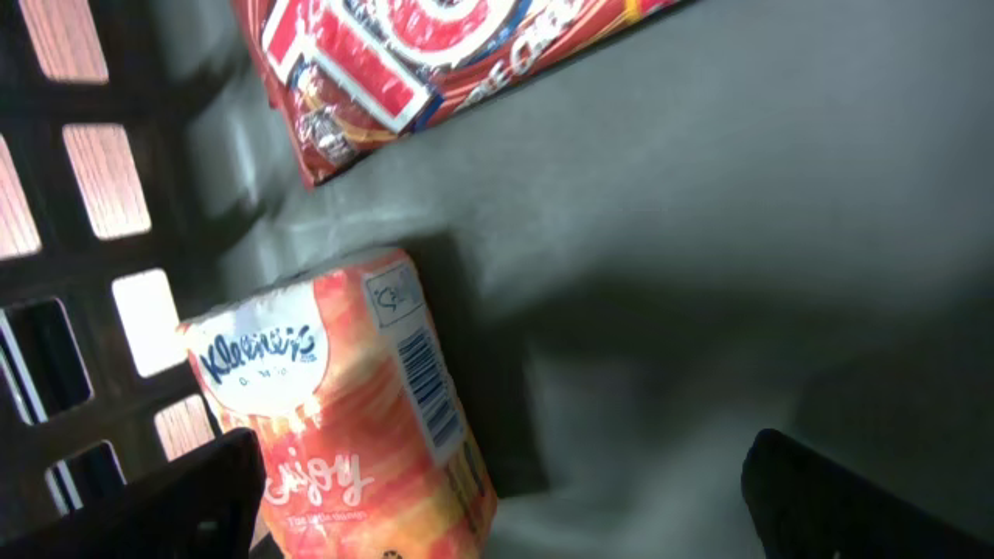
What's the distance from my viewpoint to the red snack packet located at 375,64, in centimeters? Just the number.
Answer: 10.0
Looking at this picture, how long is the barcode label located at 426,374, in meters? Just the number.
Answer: 0.027
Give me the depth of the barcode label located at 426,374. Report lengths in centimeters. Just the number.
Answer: 11.3
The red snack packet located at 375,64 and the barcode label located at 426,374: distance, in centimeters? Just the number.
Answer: 6.6
